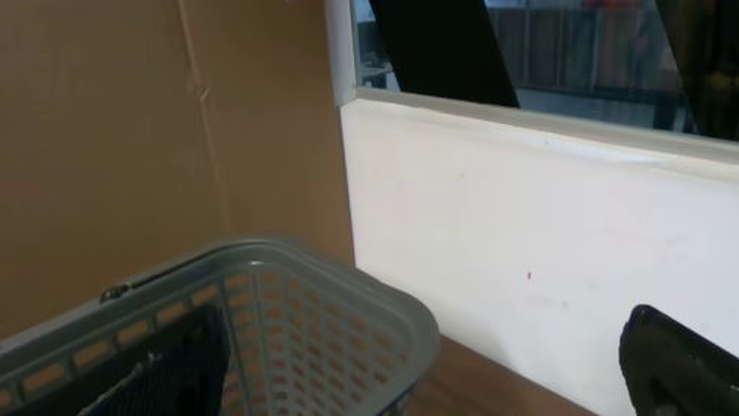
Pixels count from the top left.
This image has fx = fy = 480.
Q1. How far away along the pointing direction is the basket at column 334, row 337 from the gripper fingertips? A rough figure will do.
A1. 29cm.

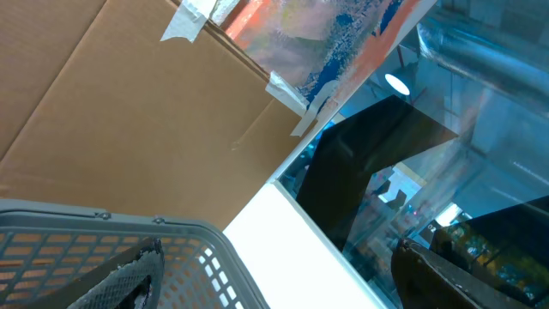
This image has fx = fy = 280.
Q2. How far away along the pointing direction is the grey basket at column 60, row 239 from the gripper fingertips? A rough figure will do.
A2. 23cm.

